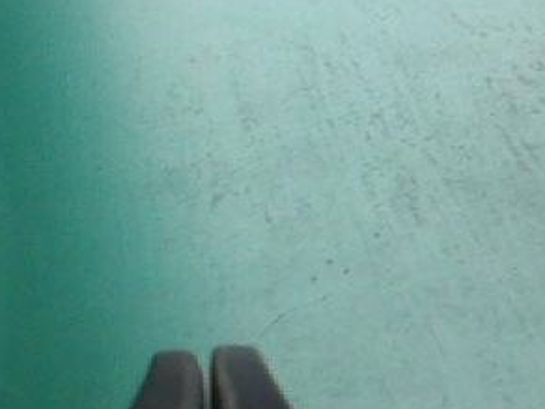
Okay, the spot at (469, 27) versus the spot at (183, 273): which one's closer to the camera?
the spot at (183, 273)
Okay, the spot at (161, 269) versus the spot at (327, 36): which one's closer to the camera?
the spot at (161, 269)
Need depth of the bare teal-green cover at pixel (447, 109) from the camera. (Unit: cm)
54.8 centimetres
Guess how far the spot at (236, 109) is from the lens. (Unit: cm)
56.5 centimetres
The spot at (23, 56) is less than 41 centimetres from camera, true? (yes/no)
no
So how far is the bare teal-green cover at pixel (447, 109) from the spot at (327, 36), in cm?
10.4 centimetres
